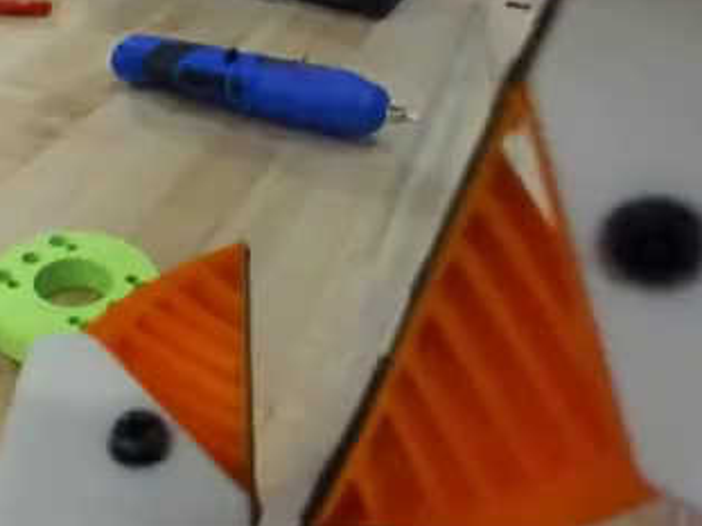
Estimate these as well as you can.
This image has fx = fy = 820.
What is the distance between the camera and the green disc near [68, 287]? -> approx. 40.9 cm
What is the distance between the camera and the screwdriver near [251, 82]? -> approx. 57.2 cm
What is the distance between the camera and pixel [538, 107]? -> approx. 10.3 cm
